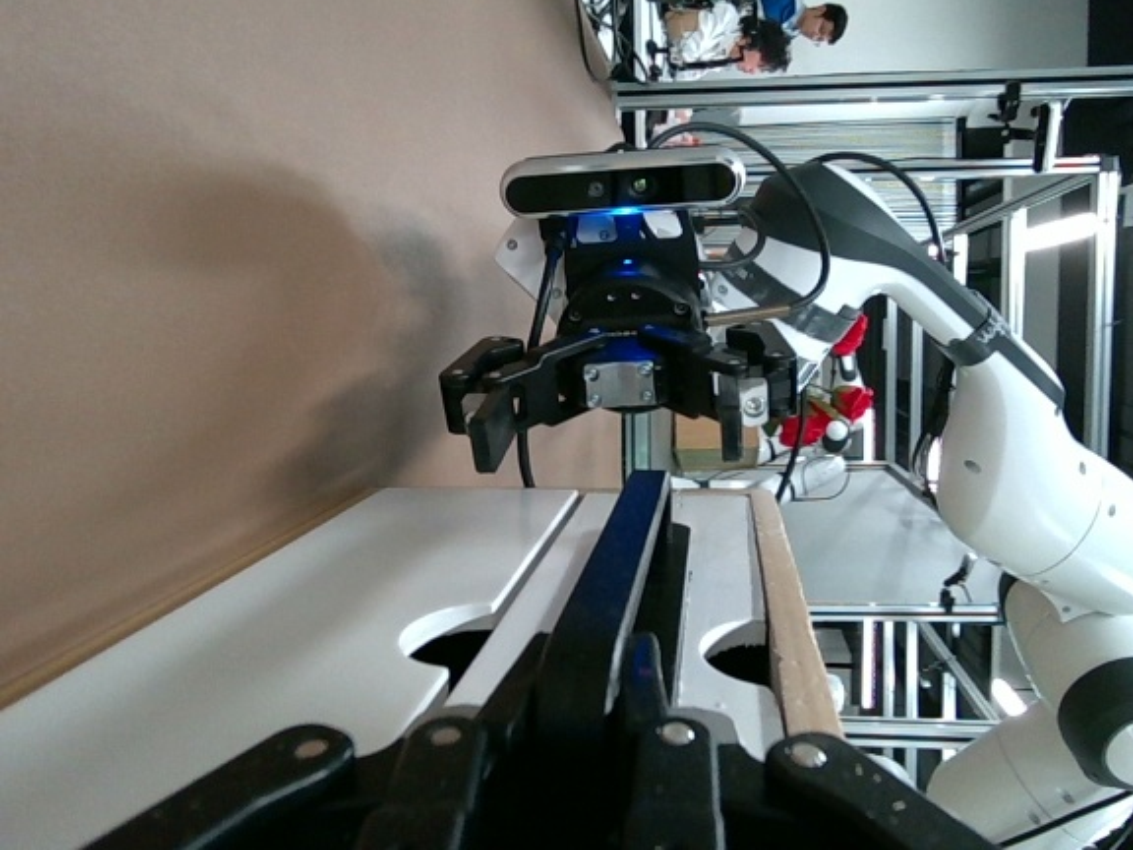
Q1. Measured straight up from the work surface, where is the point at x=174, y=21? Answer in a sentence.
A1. Relative to the work surface, the height of the point at x=174, y=21 is 0.0 in.

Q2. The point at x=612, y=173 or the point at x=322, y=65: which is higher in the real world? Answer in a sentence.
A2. Of the point at x=612, y=173 and the point at x=322, y=65, the point at x=612, y=173 is higher.

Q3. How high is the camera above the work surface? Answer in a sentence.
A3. The camera is 7.4 in above the work surface.

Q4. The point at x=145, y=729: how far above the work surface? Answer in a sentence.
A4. The point at x=145, y=729 is 2.1 in above the work surface.

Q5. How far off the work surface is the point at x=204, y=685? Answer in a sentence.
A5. The point at x=204, y=685 is 2.1 in above the work surface.

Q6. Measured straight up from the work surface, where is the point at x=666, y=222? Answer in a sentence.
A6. The point at x=666, y=222 is 6.3 in above the work surface.

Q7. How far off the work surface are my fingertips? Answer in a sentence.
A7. The tool tip's height over the work surface is 6.2 in.

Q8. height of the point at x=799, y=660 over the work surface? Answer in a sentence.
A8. The point at x=799, y=660 is 8.1 in above the work surface.

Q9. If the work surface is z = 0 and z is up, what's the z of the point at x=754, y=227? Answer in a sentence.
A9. Measured up from the work surface, the point at x=754, y=227 is at 8.2 in.

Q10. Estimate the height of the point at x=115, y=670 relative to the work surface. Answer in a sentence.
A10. Relative to the work surface, the height of the point at x=115, y=670 is 0.9 in.

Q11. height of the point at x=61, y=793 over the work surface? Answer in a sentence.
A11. Relative to the work surface, the height of the point at x=61, y=793 is 2.0 in.

